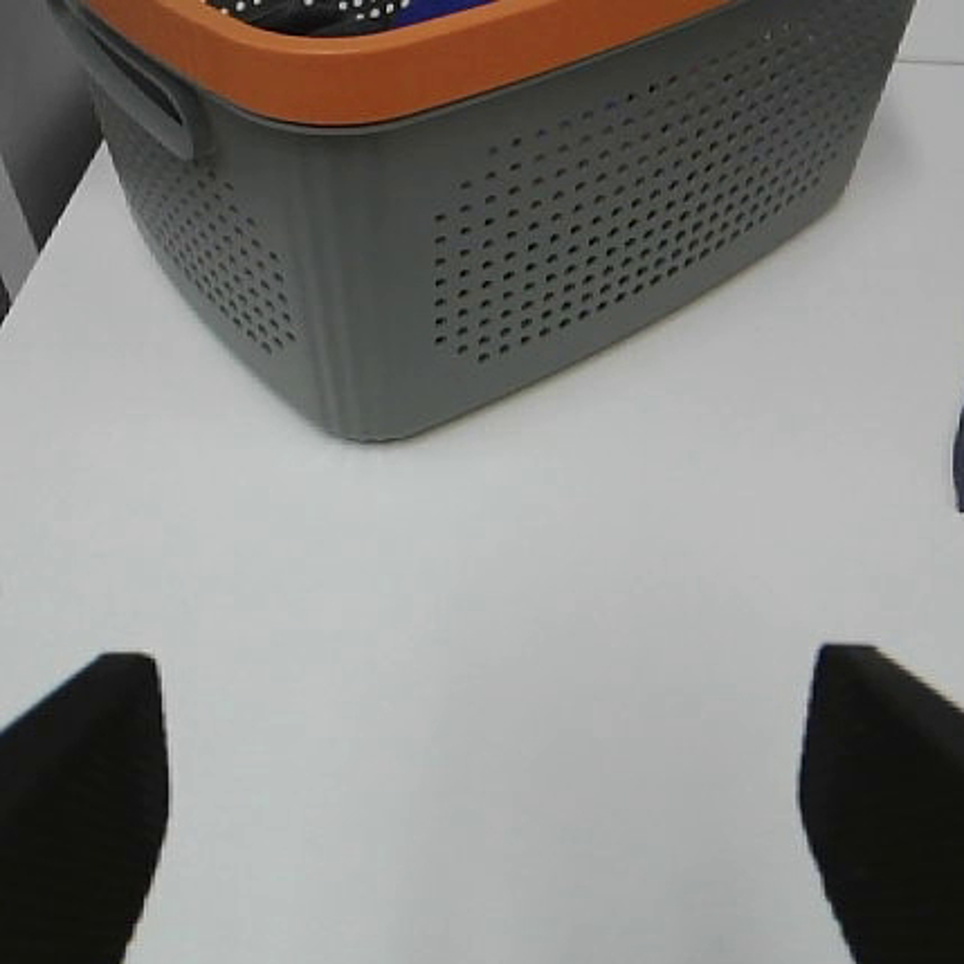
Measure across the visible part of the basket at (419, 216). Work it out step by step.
Real size: about 34.8 cm
Opposite edges: (126, 193), (837, 193)
Size in the image = 837 - 126 = 711 px
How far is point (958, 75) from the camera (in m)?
0.685
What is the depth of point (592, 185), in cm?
42.4
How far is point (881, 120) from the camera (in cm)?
65.2
